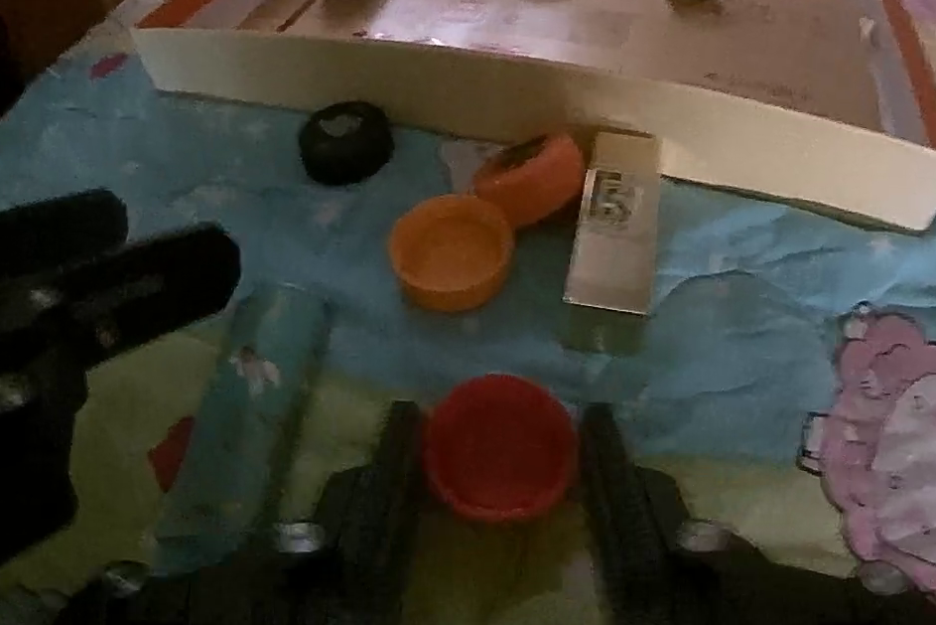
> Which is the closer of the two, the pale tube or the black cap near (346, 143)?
the pale tube
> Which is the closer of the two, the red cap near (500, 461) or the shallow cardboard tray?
the red cap
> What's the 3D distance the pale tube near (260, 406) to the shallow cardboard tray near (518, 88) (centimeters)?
around 10.9 cm
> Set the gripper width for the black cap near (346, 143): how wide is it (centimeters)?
around 3.0 cm
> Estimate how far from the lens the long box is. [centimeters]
around 14.3 cm
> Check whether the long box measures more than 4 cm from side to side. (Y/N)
N
